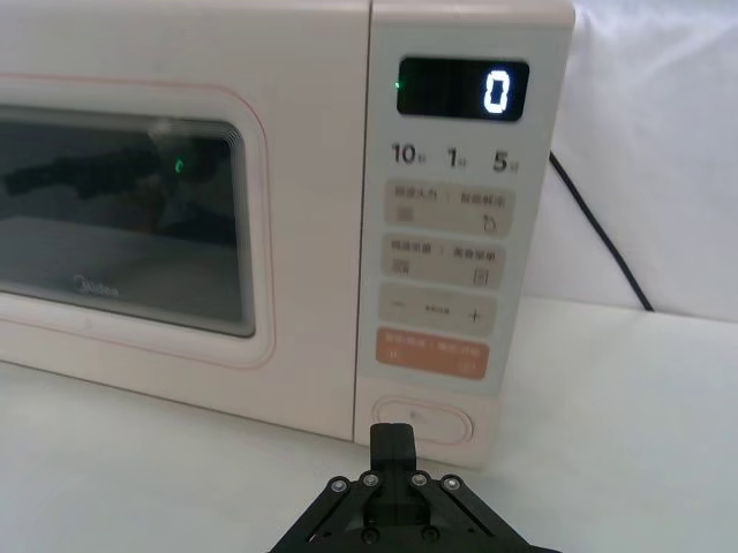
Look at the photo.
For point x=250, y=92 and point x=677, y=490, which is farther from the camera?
point x=677, y=490

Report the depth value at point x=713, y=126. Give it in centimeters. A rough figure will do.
40

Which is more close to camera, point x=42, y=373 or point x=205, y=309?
point x=205, y=309

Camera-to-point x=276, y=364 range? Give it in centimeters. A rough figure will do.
27

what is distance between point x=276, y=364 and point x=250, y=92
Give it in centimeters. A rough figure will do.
15

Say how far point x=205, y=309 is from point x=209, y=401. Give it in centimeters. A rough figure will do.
7

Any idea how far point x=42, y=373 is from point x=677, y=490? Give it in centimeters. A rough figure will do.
45

